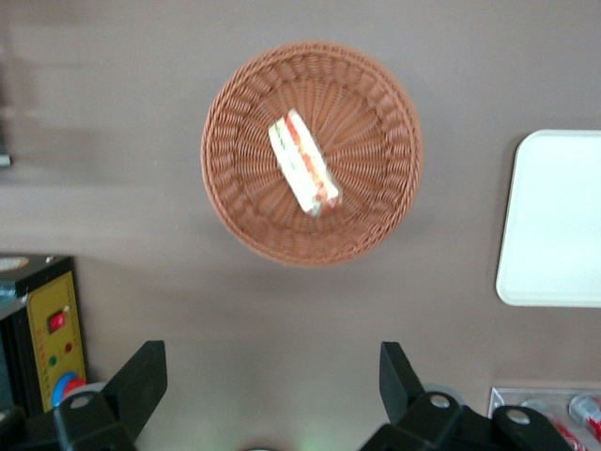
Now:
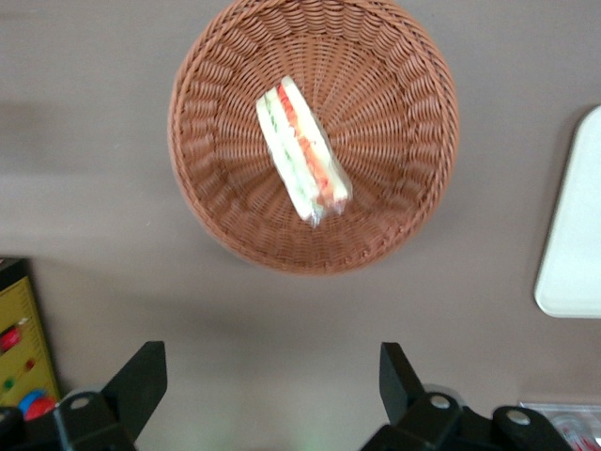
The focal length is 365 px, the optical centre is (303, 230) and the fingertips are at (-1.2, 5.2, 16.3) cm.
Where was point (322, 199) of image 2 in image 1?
[319, 197]
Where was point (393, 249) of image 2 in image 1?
[376, 243]
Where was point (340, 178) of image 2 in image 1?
[333, 183]
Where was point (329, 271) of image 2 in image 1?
[324, 262]
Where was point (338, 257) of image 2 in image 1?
[332, 252]
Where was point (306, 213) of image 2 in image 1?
[307, 208]
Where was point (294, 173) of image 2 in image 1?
[298, 178]
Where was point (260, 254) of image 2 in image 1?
[269, 248]
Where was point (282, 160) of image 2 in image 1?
[288, 169]
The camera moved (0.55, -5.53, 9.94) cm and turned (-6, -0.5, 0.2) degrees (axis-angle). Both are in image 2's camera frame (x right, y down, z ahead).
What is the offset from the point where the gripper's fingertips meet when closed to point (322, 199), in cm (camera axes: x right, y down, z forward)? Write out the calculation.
In image 1: (319, 197)
Lens distortion: small
Without the rotation = (319, 197) rotated by (6, 0.5, -0.2) degrees = (322, 158)
Disparity in y = 158 - 199 = -41 px
Pixels from centre = 158 - 230 = -72 px
Depth = (focal length * move down - pixels from centre * move ahead) / disparity = (365 * (-5.53) - (-72) * 9.94) / (-41) = (-2018.45 - (-715.68)) / (-41) = -1302.77 / (-41) = 31.8 cm
Right of the camera = (x - centre x) * depth / focal length = (322 - 303) * 31.8 / 365 = 1.7 cm
Down from the camera = (y - centre y) * depth / focal length = (199 - 230) * 31.8 / 365 = -2.7 cm
From the fingertips = (right, down, depth) - fingertips = (1.7, -2.7, 31.8) - (-1.2, 5.2, 16.3) = (2.9, -7.9, 15.5) cm
Is that point where the fingertips would close? no
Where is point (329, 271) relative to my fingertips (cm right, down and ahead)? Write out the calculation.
In image 1: (324, 262)
Lens distortion: small
Without the rotation = (324, 262) rotated by (6, 0.5, -0.2) degrees = (327, 224)
Disparity in y = 224 - 271 = -47 px
Pixels from centre = 224 - 230 = -6 px
Depth = (focal length * move down - pixels from centre * move ahead) / disparity = (365 * (-5.53) - (-6) * 9.94) / (-47) = (-2018.45 - (-59.64)) / (-47) = -1958.81 / (-47) = 41.7 cm
Right of the camera = (x - centre x) * depth / focal length = (329 - 303) * 41.7 / 365 = 3.0 cm
Down from the camera = (y - centre y) * depth / focal length = (271 - 230) * 41.7 / 365 = 4.7 cm
From the fingertips = (right, down, depth) - fingertips = (3.0, 4.7, 41.7) - (-1.2, 5.2, 16.3) = (4.2, -0.5, 25.4) cm
Is that point where the fingertips would close? no
